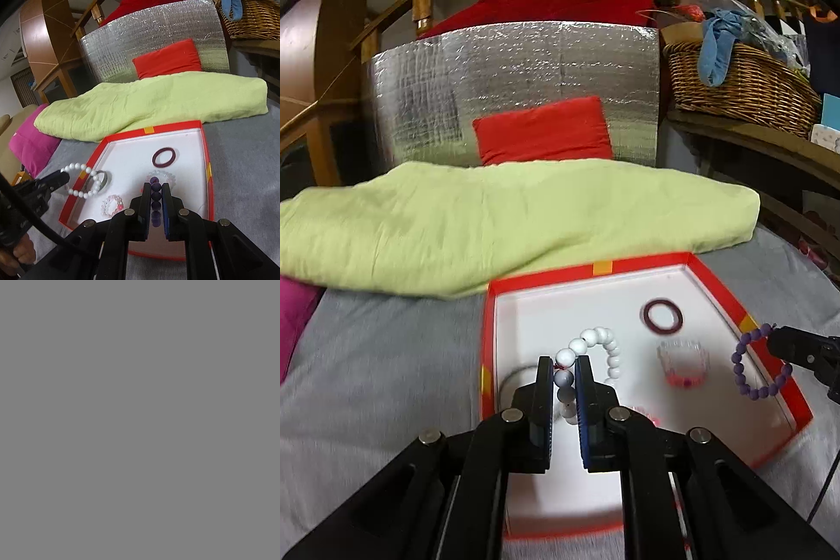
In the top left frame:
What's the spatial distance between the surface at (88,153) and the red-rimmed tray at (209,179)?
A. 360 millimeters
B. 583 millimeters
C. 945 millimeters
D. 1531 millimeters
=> A
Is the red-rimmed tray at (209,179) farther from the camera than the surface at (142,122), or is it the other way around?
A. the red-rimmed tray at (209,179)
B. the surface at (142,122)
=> B
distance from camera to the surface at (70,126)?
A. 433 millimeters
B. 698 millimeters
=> A
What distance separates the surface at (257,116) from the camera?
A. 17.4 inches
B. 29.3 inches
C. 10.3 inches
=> C
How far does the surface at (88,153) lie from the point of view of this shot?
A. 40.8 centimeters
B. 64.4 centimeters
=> A
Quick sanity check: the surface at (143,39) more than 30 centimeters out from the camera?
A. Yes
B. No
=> A
